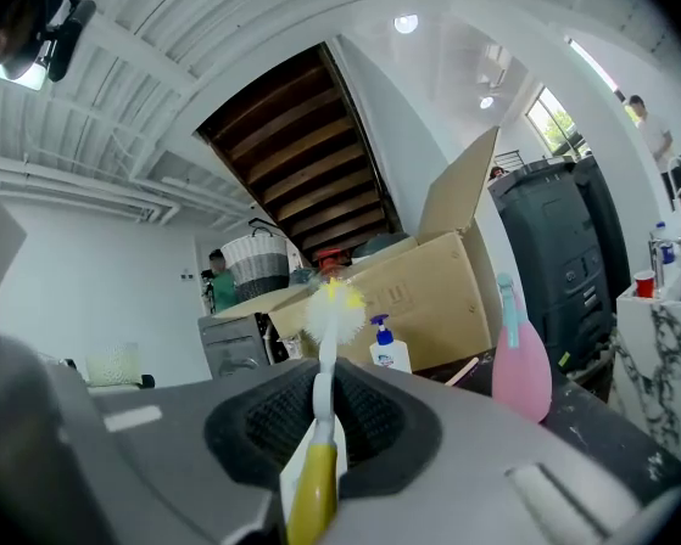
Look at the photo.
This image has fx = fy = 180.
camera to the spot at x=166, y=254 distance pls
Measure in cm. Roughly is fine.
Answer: Around 168 cm.
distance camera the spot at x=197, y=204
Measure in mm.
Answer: 1834 mm from the camera.
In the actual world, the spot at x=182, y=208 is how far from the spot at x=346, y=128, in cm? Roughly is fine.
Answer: My estimate is 239 cm.
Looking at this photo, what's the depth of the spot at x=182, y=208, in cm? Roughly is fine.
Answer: It's 198 cm away.
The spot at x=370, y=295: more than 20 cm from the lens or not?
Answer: yes
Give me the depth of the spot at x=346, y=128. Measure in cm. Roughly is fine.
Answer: Roughly 136 cm from the viewpoint.
